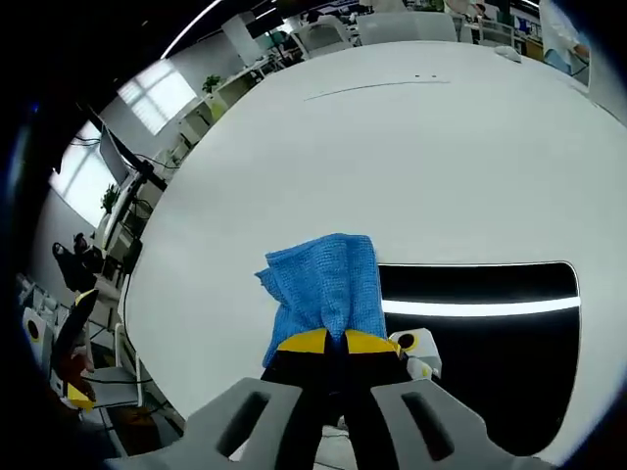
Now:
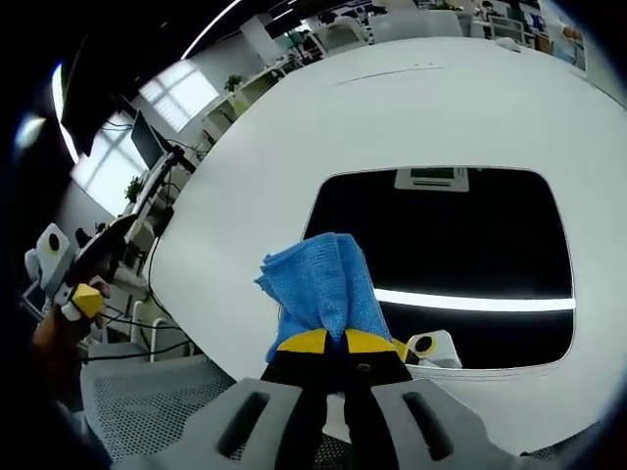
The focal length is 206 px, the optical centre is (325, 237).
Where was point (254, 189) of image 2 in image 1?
[223, 248]
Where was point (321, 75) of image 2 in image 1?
[302, 82]
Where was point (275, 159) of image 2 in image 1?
[247, 205]
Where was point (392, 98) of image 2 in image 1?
[394, 124]
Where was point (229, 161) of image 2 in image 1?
[196, 191]
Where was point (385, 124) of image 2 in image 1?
[390, 170]
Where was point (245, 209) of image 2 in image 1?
[215, 276]
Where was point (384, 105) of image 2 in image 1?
[385, 135]
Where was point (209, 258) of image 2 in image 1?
[183, 332]
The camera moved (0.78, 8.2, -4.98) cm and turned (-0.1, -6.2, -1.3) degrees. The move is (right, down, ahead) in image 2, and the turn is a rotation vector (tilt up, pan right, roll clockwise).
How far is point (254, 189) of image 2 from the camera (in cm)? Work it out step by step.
In image 1: (223, 248)
Lens distortion: too large to triangulate
Estimated depth ≈ 28.6 cm
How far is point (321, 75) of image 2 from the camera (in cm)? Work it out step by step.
In image 1: (302, 82)
Lens distortion: too large to triangulate
Estimated depth ≈ 51.7 cm
